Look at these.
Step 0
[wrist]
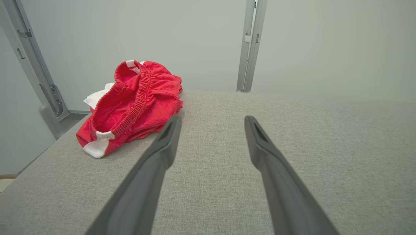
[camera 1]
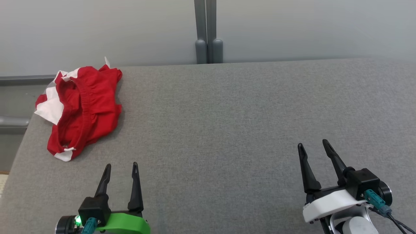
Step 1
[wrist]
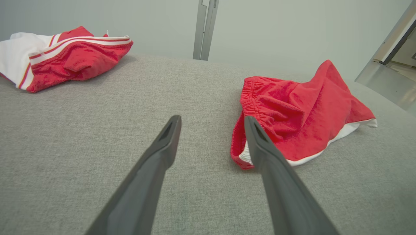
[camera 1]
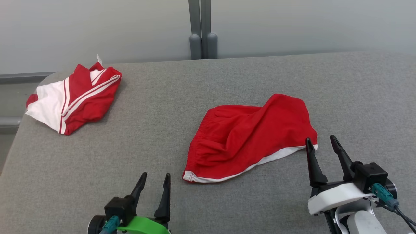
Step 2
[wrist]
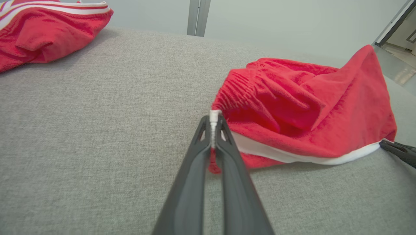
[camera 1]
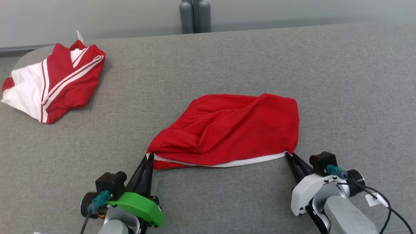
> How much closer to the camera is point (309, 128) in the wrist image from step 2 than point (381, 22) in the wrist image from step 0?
464 mm
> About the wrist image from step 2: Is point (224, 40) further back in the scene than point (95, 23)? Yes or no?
Yes
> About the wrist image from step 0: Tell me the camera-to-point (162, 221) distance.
176 mm
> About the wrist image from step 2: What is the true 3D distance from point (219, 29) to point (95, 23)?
520 mm
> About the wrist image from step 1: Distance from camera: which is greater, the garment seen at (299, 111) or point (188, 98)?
Point (188, 98)
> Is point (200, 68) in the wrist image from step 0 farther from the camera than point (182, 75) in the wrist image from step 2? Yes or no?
Yes
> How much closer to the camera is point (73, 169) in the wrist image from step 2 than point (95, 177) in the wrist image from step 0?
101 mm
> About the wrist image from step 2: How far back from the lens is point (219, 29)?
656 mm
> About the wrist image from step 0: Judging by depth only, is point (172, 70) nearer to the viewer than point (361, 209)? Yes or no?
No
